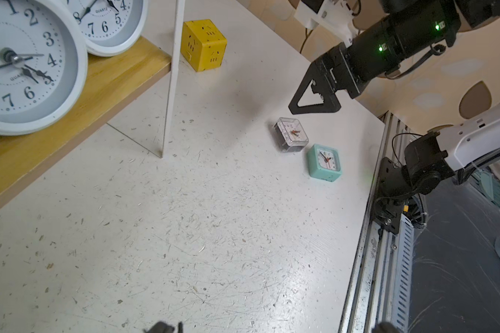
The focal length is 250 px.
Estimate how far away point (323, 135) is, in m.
0.56
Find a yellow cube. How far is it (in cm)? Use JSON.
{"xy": [202, 39], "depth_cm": 44.1}
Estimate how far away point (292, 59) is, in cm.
64.6
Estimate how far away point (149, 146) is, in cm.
37.2
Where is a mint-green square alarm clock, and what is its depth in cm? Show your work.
Position in the image: (323, 157)
Edges: (322, 145), (326, 180)
Size in the image = √((326 - 322)² + (180 - 145)²) = 35 px
True size ≈ 6.9 cm
Depth = focal length · true size / size in the image = 250 · 6.9 / 35 = 49.3 cm
